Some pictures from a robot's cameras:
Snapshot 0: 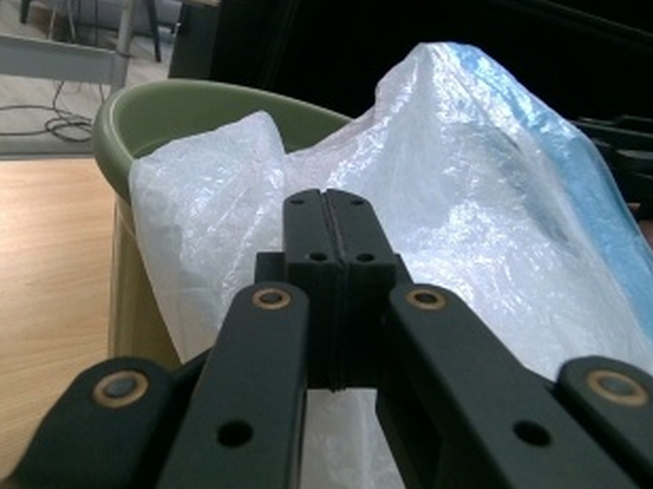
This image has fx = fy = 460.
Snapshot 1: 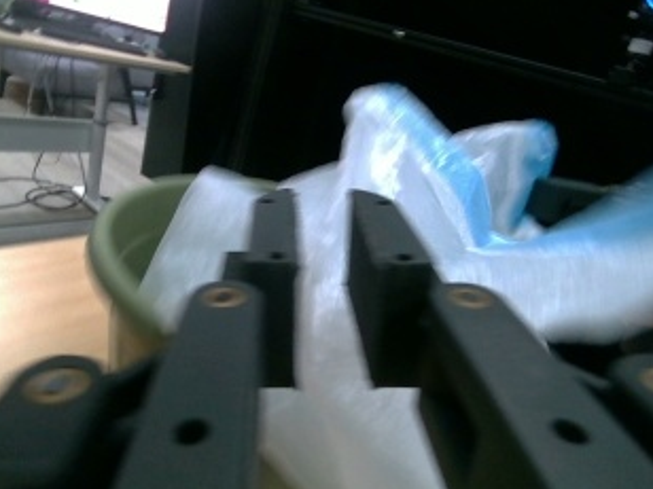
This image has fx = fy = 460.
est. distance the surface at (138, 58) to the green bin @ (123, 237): 159.7 centimeters
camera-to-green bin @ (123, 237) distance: 23.9 centimeters
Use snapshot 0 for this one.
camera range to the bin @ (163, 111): 23.9 centimeters
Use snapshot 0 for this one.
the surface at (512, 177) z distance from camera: 17.6 centimeters
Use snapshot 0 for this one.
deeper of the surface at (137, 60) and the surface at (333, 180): The surface at (137, 60)
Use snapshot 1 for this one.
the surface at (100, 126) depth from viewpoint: 191.5 centimeters
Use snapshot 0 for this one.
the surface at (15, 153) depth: 166.0 centimeters
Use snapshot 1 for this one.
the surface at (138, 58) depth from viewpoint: 158.1 centimeters
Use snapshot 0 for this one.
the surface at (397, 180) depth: 16.5 centimeters
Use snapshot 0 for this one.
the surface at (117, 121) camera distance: 17.9 centimeters
